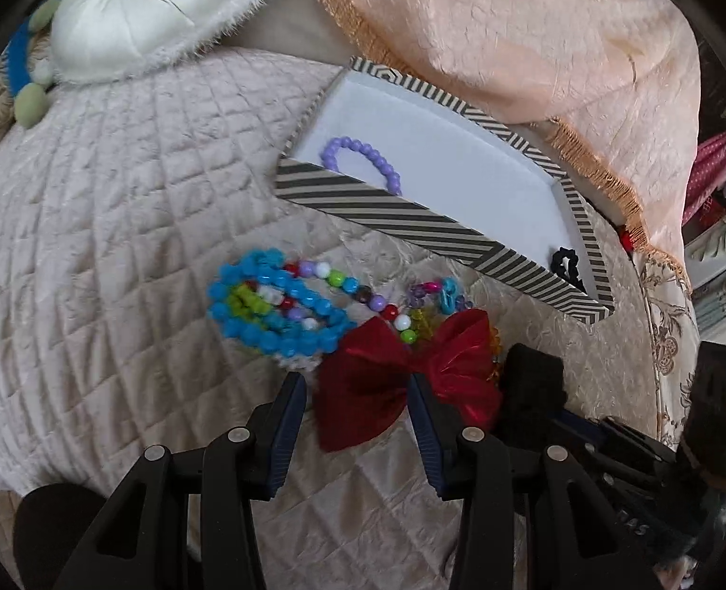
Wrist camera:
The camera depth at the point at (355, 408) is 0.13 meters.
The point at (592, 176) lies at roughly 0.37 meters from the camera.
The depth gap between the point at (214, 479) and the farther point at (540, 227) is 0.22 meters.
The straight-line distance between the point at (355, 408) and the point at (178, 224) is 0.15 meters.
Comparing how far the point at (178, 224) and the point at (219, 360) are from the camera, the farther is the point at (178, 224).
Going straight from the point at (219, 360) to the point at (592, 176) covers 0.60 meters.
